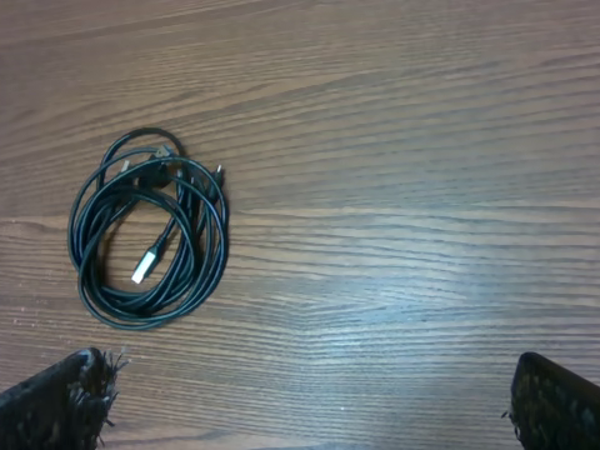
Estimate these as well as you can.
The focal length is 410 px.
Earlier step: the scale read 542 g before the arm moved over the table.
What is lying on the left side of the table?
A coiled dark cable
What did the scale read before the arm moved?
542 g
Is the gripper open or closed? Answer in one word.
Open
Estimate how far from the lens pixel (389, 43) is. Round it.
roughly 34cm
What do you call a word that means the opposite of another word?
An antonym
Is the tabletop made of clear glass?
No, the tabletop has a brown wood-grain surface.
